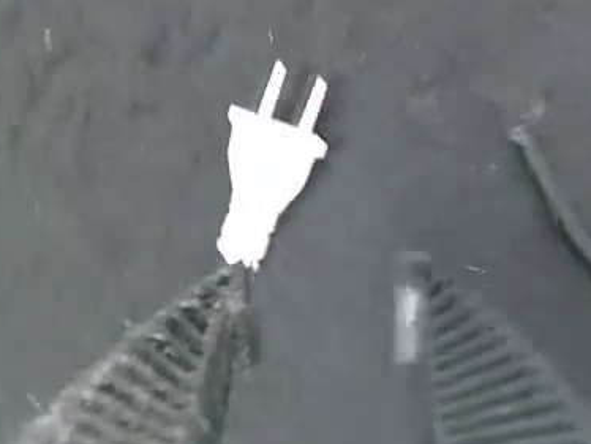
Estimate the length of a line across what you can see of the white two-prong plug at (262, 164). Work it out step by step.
Physical span ~ 2.3 cm
Endpoints: (228, 162), (312, 169)
Span in pixels = sqrt((312 - 228)**2 + (169 - 162)**2) = 84 px
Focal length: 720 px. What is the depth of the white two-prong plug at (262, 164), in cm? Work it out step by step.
Distance = focal length * physical span / span in pixels = 720 * 2.3 / 84 = 19.7 cm
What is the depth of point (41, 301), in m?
0.186
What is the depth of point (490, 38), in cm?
20.5
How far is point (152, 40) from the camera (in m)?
0.194
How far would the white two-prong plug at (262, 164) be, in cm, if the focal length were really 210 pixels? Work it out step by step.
Distance = focal length * physical span / span in pixels = 210 * 2.3 / 84 = 5.7 cm
